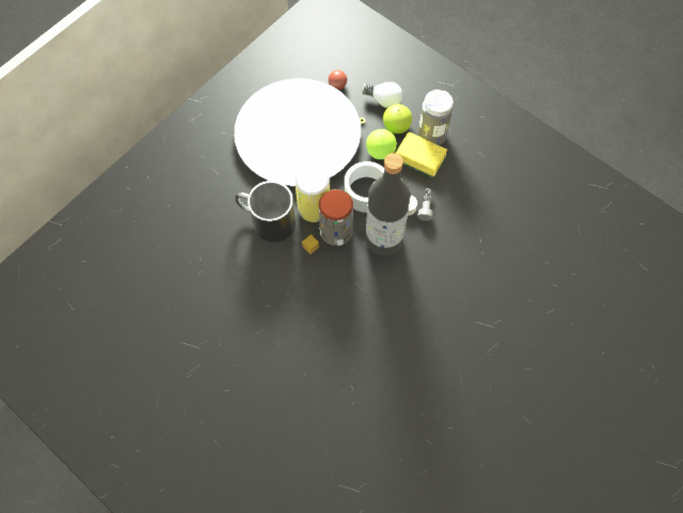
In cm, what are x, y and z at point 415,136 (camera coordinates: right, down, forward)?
(15.6, -25.3, 155.2)

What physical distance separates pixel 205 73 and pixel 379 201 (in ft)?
2.70

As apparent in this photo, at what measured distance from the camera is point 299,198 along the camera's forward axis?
143.4 cm

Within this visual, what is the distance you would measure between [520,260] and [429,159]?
27.7 centimetres

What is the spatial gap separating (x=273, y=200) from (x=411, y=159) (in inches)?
11.73

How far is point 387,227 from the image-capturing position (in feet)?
4.45

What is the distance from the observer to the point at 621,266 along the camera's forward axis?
146.6 cm

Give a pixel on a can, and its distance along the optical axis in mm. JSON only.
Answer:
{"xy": [335, 217], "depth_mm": 1374}

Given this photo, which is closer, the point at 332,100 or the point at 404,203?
the point at 404,203

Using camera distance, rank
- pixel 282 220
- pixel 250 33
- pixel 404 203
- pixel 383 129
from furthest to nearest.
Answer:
pixel 250 33
pixel 383 129
pixel 282 220
pixel 404 203

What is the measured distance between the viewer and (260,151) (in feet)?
5.14

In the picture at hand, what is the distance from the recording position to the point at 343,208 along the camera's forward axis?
1381mm

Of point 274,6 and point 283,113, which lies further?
point 274,6

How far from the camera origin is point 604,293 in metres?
1.44

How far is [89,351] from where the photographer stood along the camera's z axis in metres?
1.40

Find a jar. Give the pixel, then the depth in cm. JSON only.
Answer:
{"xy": [435, 117], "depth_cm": 147.8}

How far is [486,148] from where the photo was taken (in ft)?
5.18

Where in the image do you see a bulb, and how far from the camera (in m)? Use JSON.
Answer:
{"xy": [384, 93], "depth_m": 1.575}

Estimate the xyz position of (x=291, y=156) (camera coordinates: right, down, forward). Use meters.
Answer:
(-0.106, -0.212, 1.565)

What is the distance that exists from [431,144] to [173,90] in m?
0.70

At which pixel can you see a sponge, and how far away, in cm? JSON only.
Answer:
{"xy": [422, 154], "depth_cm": 153.4}
